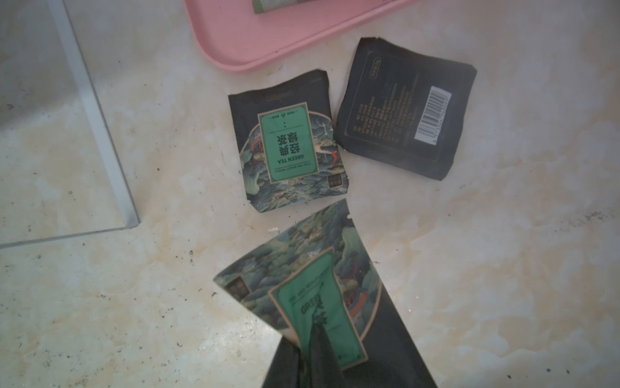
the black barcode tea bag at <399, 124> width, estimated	84 mm
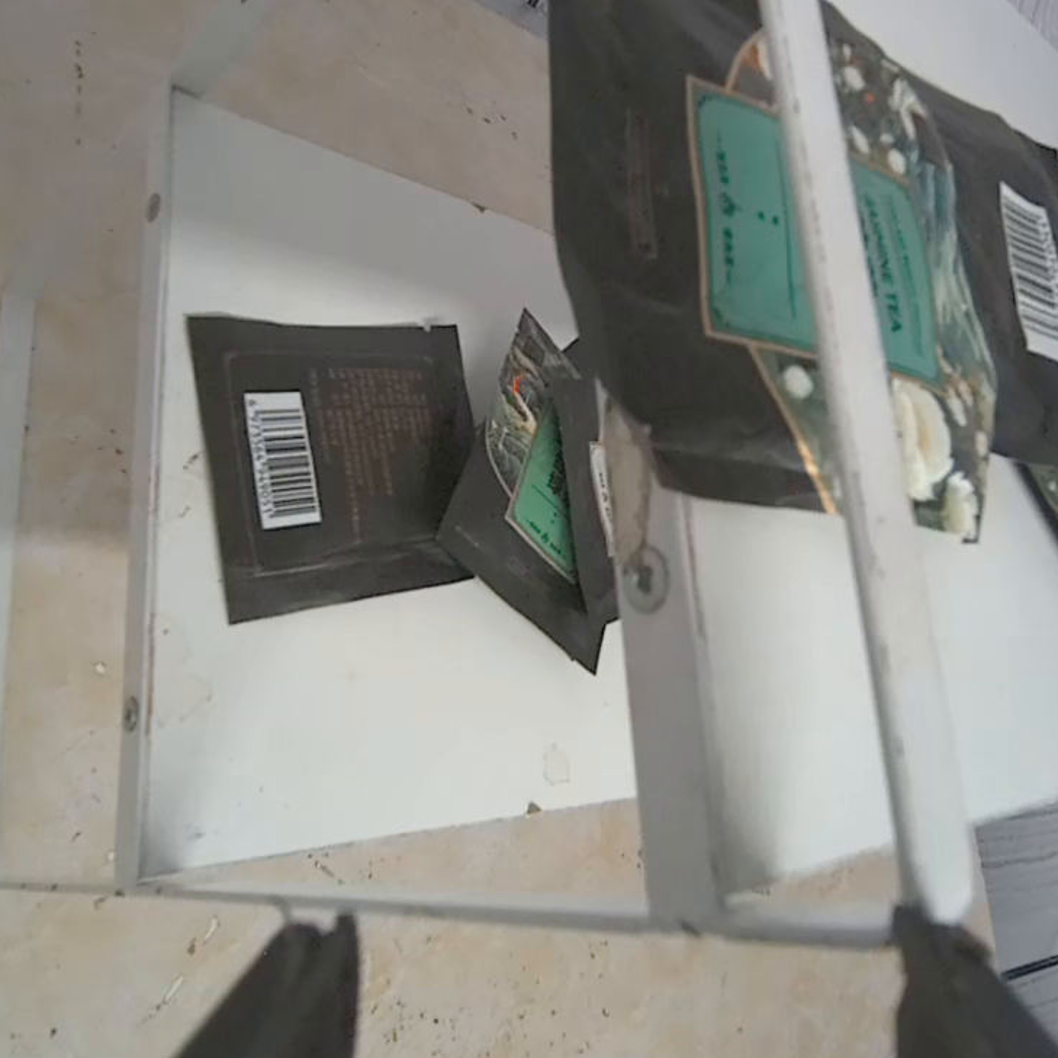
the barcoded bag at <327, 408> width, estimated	82 mm
